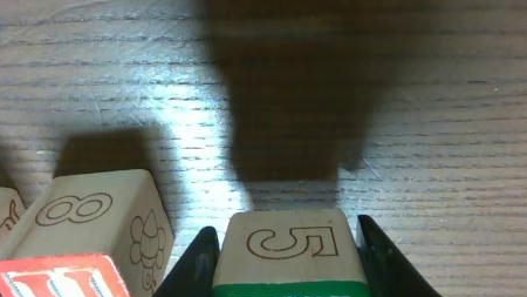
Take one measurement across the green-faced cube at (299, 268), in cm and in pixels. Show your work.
True size ≈ 3.0 cm
Edge pixels: (216, 268), (362, 268)
Apparent size = 362 - 216 = 146 px
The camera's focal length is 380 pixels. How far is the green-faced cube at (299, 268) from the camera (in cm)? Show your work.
Distance = focal length × true size / apparent size = 380 × 3.0 / 146 = 7.8 cm
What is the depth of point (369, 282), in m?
0.074
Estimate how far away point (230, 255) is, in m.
0.081
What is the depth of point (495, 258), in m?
0.122
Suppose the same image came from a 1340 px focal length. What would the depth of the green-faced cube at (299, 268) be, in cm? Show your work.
Distance = focal length × true size / apparent size = 1340 × 3.0 / 146 = 27.5 cm
